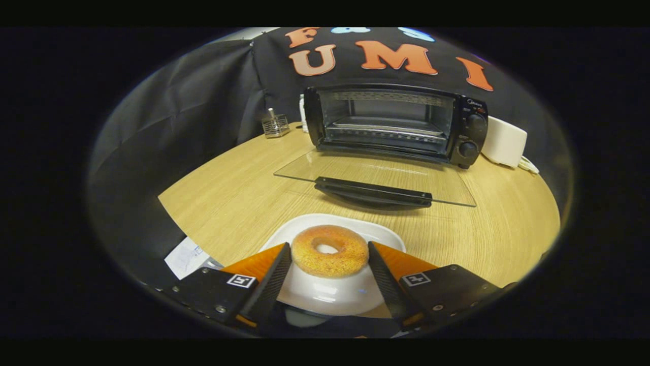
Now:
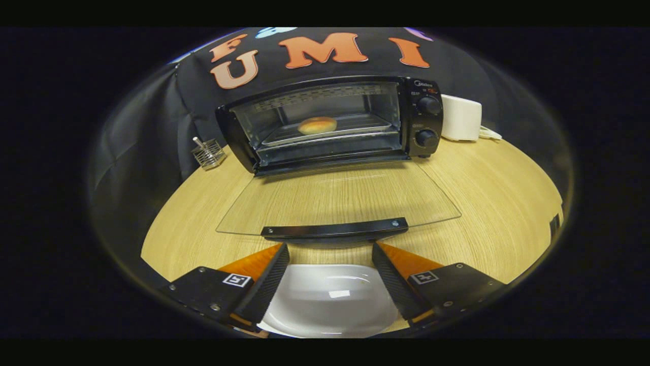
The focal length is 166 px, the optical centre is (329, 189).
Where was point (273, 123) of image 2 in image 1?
[343, 112]
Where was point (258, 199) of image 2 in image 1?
[314, 164]
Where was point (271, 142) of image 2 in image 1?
[341, 124]
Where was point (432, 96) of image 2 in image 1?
[480, 115]
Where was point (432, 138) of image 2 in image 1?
[473, 149]
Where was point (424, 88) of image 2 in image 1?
[475, 107]
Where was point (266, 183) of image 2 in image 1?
[323, 156]
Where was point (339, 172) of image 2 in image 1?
[389, 161]
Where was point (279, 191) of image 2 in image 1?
[334, 163]
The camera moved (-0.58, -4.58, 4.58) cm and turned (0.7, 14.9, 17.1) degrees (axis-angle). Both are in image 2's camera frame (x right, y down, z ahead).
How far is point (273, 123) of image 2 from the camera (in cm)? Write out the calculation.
Match in image 1: (343, 112)
Lens distortion: too large to triangulate
Depth ≈ 34.9 cm
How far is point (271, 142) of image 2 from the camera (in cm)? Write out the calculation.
Match in image 1: (341, 124)
Lens distortion: too large to triangulate
Depth ≈ 27.5 cm
